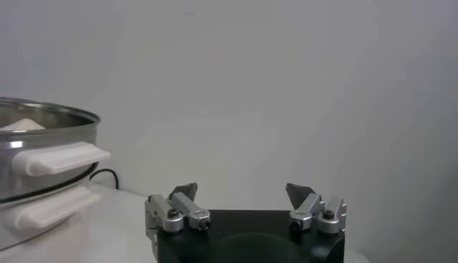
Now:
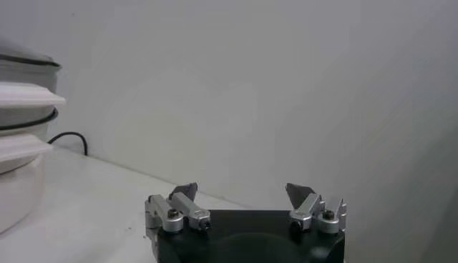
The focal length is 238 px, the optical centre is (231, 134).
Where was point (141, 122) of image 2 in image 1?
[167, 154]
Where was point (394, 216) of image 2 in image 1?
[428, 232]
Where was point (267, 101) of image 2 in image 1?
[286, 126]
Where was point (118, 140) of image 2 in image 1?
[146, 172]
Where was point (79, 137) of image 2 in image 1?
[111, 173]
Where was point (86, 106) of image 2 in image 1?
[115, 143]
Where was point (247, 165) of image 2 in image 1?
[272, 189]
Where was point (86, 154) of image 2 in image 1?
[117, 188]
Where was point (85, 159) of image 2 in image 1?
[117, 192]
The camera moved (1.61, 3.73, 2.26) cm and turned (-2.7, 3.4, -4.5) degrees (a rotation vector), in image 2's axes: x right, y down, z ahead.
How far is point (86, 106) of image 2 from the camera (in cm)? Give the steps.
Same point in image 1: (115, 143)
Lens distortion: small
Without the rotation = (115, 143) rotated by (2.7, -3.4, 4.5) degrees = (97, 122)
Shift in y = 122 − 106 = 16 px
Pixels from centre = 122 − 134 = -12 px
Depth = (focal length × move down − pixels from centre × move ahead) / shift = (238 × 3.73 − (-12) × 2.26) / 16 = (887.74 − (-27.12)) / 16 = 914.86 / 16 = 57.2 cm
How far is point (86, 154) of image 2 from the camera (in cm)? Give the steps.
Same point in image 1: (117, 188)
Lens distortion: small
Without the rotation = (117, 188) rotated by (2.7, -3.4, 4.5) degrees = (97, 168)
Shift in y = 168 − 154 = 14 px
Pixels from centre = 168 − 134 = 34 px
Depth = (focal length × move down − pixels from centre × move ahead) / shift = (238 × 3.73 − 34 × 2.26) / 14 = (887.74 − 76.84) / 14 = 810.9 / 14 = 57.9 cm
